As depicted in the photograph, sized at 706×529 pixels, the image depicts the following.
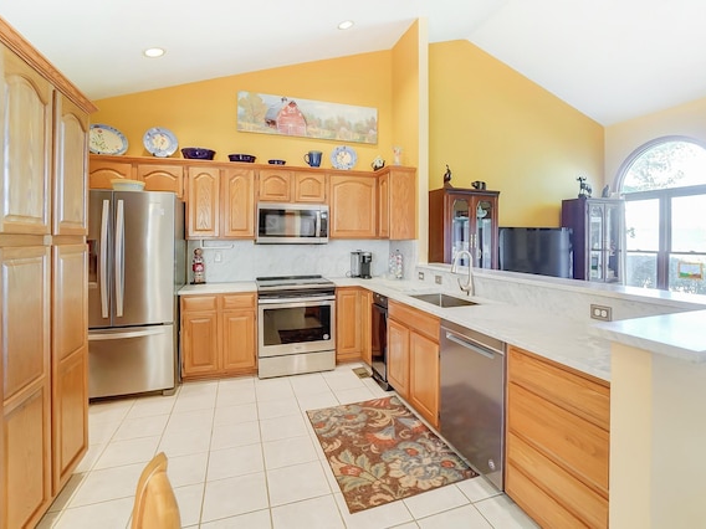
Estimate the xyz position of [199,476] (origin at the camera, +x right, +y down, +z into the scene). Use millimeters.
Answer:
(-894, 1240, 2211)

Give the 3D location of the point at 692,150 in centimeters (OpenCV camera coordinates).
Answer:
(445, -149, 465)

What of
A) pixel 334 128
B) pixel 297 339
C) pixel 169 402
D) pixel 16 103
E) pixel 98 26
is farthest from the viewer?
pixel 334 128

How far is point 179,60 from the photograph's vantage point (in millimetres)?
3589

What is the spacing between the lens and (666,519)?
0.96 metres

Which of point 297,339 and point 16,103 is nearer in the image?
point 16,103

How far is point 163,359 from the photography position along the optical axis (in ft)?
10.9

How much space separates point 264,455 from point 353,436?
24.2 inches

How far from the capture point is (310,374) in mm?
3872

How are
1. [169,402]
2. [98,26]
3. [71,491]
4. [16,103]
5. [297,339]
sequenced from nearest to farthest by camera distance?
1. [16,103]
2. [71,491]
3. [98,26]
4. [169,402]
5. [297,339]

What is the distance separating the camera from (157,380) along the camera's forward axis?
3323mm

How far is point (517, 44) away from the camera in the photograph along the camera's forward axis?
472 cm

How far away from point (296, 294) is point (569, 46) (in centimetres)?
445

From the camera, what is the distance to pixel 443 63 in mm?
4875

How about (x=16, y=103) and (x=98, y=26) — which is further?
(x=98, y=26)

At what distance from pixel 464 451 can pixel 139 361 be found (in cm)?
273

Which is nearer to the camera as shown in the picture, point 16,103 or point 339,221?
point 16,103

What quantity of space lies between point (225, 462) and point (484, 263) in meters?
3.49

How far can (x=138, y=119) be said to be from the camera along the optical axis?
400 cm

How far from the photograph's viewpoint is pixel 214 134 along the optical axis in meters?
4.23

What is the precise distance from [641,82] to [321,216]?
4439 mm

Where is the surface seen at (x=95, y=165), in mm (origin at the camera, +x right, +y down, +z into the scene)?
(-2412, -928, 3587)

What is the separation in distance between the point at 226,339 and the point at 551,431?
298 cm
